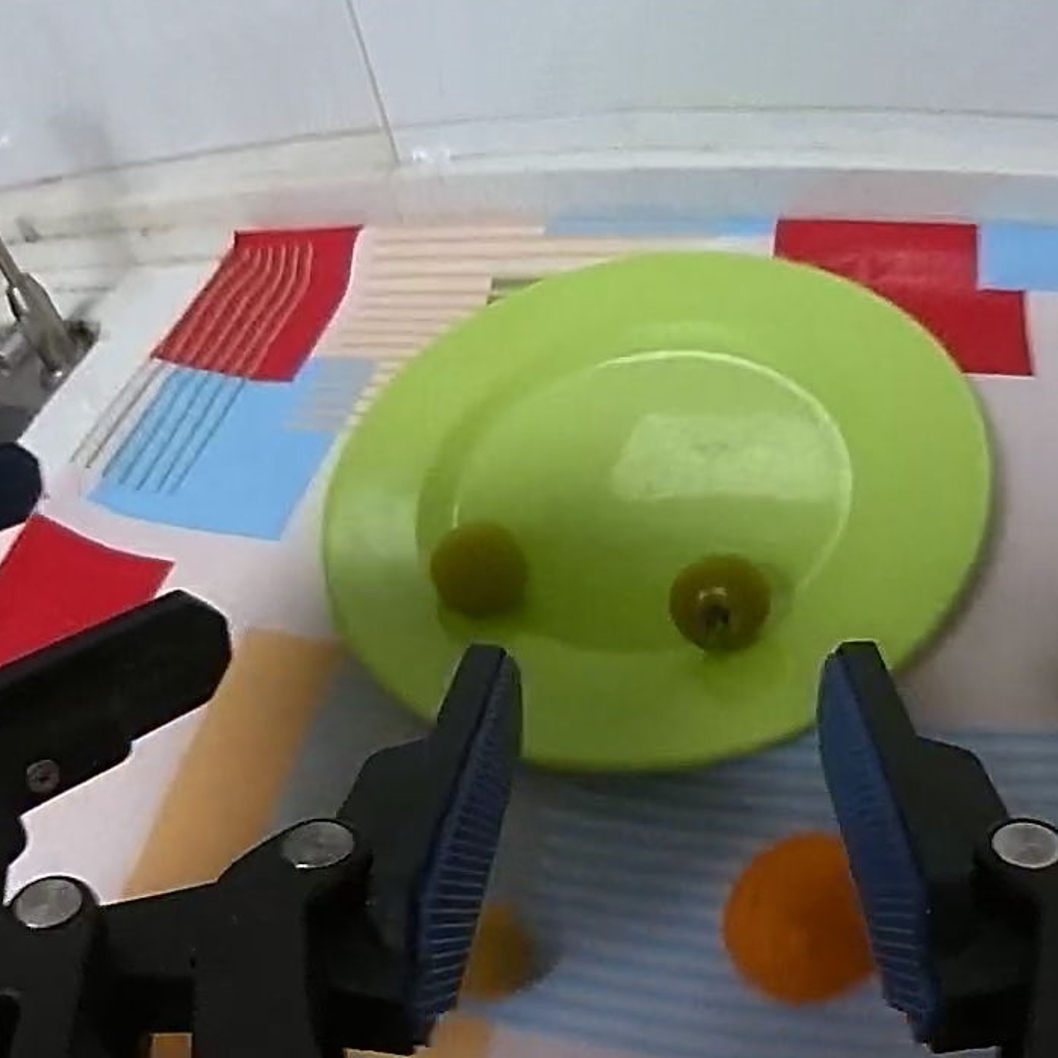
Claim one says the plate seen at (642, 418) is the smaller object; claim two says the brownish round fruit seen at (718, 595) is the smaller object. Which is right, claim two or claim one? claim two
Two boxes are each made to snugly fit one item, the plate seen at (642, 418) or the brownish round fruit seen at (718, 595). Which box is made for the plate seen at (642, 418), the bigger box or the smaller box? the bigger box
